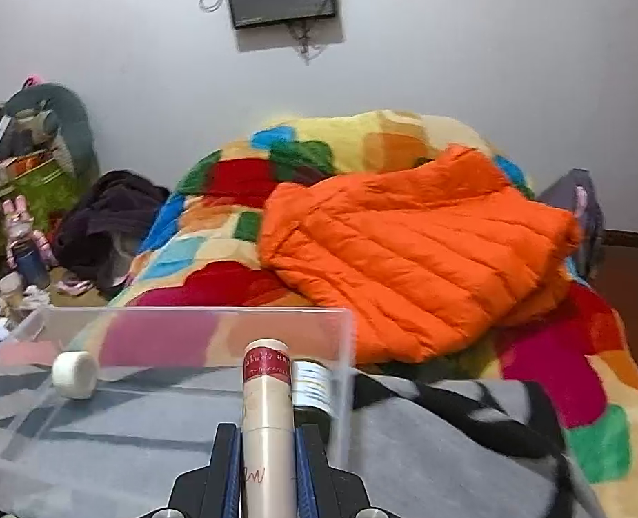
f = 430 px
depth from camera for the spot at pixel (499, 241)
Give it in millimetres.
511 millimetres
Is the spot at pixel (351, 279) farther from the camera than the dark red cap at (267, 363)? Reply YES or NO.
YES
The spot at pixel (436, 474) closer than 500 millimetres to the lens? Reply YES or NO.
YES
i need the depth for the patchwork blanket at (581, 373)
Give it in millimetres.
467 millimetres
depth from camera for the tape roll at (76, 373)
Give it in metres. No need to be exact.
0.29 metres
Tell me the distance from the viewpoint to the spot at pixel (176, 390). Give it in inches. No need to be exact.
12 inches
